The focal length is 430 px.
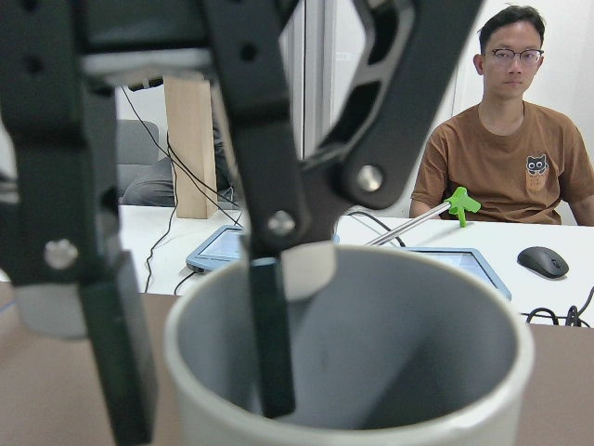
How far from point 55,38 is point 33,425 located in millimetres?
419

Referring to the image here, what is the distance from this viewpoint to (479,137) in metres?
1.404

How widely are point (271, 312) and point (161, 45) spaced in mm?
61

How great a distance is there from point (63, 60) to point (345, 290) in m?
0.101

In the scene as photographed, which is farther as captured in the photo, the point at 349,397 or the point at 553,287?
the point at 553,287

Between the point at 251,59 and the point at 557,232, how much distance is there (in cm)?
123.7

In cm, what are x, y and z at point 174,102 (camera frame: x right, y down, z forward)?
(-32.2, -31.1, 112.3)

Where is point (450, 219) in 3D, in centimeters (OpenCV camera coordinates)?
(44.7, -0.5, 126.0)

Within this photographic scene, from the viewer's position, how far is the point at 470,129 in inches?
55.74

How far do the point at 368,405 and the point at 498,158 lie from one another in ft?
4.634

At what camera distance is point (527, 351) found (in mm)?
98

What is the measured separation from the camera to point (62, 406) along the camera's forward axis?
1.326ft

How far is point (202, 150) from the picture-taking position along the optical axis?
117.2 centimetres

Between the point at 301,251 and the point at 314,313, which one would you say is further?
the point at 314,313

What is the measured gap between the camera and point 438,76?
9.8cm

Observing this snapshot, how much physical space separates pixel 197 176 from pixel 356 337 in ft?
3.606

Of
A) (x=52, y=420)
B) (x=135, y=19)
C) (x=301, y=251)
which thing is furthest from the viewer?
(x=52, y=420)

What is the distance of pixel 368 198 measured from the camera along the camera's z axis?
0.104 meters

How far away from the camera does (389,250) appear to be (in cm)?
13.7

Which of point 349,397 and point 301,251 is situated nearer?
point 301,251

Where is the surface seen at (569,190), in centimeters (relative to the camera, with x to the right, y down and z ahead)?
(89.4, -10.4, 141.2)

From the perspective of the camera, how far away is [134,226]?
116.5 cm

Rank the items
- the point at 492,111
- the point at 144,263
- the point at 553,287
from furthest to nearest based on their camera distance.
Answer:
the point at 492,111 → the point at 144,263 → the point at 553,287
